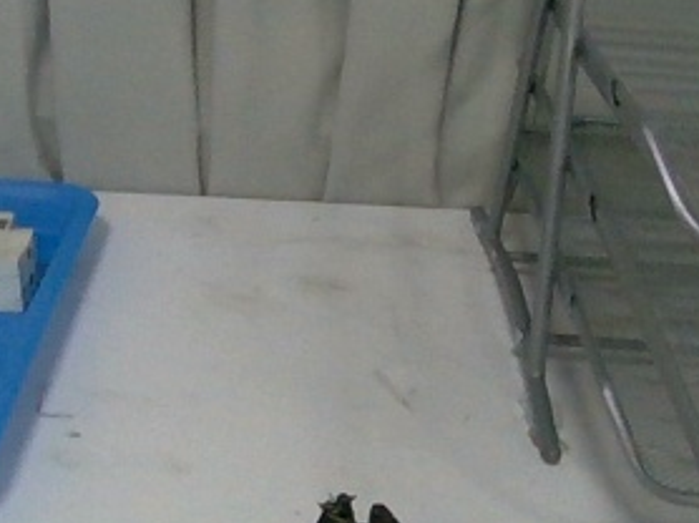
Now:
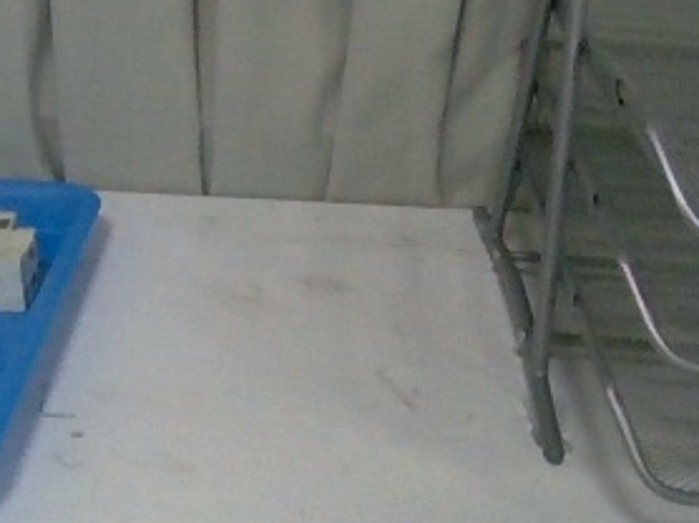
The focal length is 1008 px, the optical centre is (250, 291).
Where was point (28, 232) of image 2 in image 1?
[27, 233]
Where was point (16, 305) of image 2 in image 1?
[14, 305]
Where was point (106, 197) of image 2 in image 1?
[104, 197]
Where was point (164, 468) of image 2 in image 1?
[161, 469]
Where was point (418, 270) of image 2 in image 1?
[416, 271]
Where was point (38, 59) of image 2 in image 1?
[37, 60]
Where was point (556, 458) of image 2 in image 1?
[553, 459]
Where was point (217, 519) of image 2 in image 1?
[214, 519]
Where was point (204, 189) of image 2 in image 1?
[203, 190]
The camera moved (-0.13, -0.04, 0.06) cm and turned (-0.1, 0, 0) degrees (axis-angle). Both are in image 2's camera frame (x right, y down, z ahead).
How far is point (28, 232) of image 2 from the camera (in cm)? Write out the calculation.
Match in image 1: (27, 233)
Lens distortion: small
Corrected for the turn = (27, 233) rotated by (0.1, 0, 0) degrees = (27, 231)
Disparity in x = 27 - 28 = -1 px, too small to triangulate
Estimated depth ~ 61.7 cm
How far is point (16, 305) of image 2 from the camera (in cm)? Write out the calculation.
Match in image 1: (14, 305)
Lens distortion: small
Corrected for the turn = (14, 305) rotated by (0.1, 0, 0) degrees = (14, 303)
Disparity in x = 14 - 16 = -2 px, too small to triangulate
Estimated depth ~ 60.5 cm
